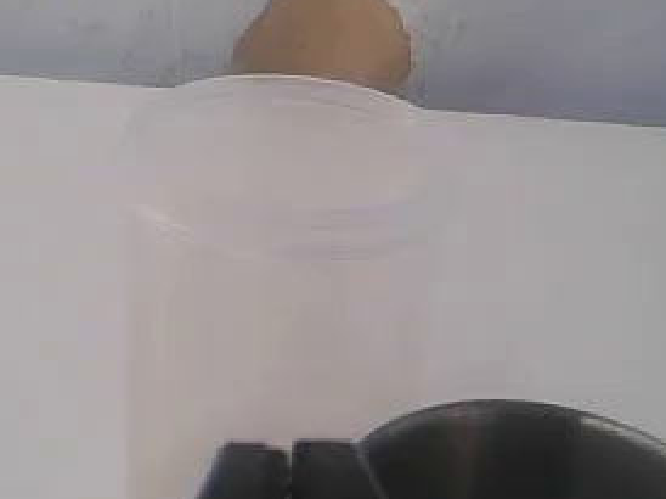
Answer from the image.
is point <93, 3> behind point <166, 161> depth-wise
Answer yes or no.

yes

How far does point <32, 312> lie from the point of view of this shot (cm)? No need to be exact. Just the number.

49

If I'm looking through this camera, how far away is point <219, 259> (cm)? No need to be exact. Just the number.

30

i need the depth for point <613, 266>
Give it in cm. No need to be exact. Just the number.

57

